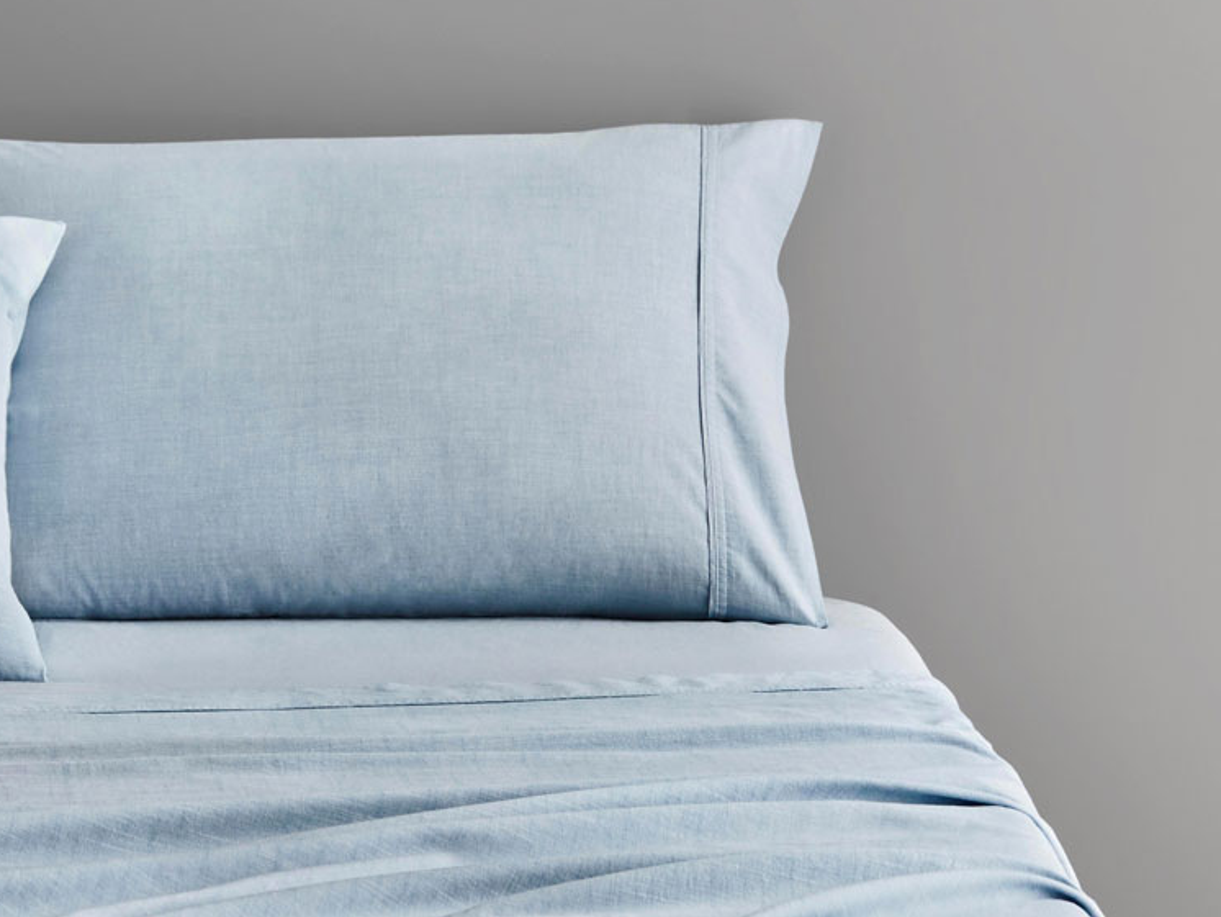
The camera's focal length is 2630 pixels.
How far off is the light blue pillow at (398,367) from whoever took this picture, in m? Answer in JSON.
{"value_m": 1.90}
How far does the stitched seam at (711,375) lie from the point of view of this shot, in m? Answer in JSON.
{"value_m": 1.93}
